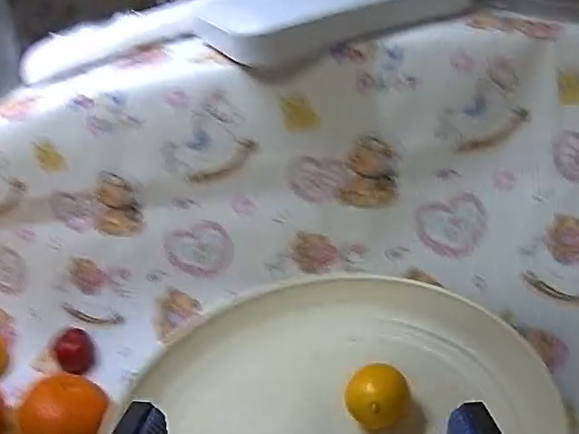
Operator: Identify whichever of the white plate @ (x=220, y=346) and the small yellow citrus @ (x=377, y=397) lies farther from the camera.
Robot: the white plate
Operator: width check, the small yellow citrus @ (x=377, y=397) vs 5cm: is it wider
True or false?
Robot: false
